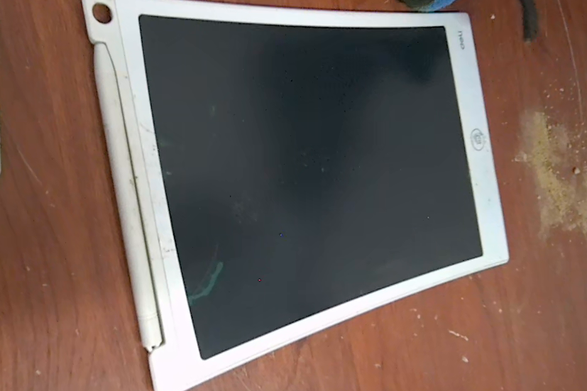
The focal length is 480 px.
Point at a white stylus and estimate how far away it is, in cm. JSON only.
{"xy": [108, 84], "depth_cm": 19.4}
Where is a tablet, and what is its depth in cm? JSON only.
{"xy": [297, 128], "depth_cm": 24.1}
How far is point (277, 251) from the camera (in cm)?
23.0
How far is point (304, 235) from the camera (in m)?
0.239
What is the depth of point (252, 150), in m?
0.227
